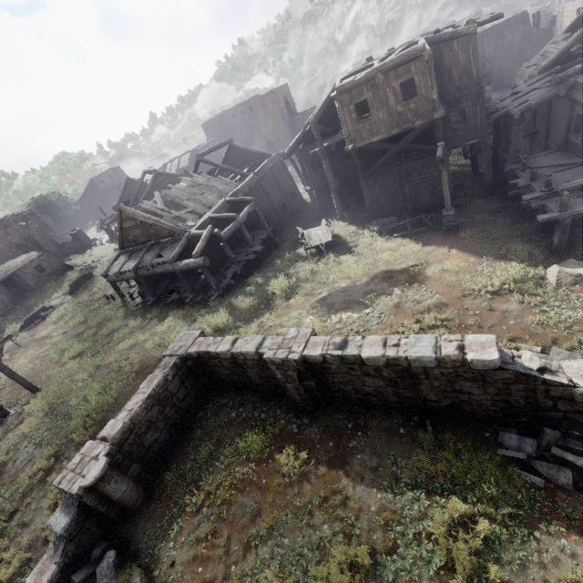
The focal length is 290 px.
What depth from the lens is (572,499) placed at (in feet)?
19.4

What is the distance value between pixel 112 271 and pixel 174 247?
708 cm

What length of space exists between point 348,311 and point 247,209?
38.0 ft

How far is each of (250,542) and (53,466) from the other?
9.10 metres

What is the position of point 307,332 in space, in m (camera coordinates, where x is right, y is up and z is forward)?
(0.50, -1.30, 9.12)

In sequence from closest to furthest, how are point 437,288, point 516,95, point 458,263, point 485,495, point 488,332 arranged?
point 485,495 < point 488,332 < point 437,288 < point 458,263 < point 516,95

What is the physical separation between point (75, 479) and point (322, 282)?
42.0ft

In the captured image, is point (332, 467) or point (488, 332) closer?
point (332, 467)

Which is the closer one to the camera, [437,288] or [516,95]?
[437,288]

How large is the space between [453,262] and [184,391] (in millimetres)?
13026

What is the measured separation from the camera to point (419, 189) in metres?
19.4

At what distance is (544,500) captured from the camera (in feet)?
19.7

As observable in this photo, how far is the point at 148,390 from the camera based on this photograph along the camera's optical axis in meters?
10.1

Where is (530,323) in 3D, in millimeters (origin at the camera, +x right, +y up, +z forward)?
(7966, -1077, 9711)

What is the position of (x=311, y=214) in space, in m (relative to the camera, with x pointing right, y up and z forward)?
(1.95, 7.34, 27.80)

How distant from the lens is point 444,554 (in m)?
5.70

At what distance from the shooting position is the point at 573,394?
6.12 meters

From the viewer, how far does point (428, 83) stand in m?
14.4

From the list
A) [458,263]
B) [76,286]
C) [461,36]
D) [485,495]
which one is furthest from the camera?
[76,286]

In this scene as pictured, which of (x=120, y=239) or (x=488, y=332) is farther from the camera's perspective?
(x=120, y=239)

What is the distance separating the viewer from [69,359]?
18.8m

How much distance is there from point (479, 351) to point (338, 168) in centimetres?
1937

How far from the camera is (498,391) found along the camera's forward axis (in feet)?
22.3
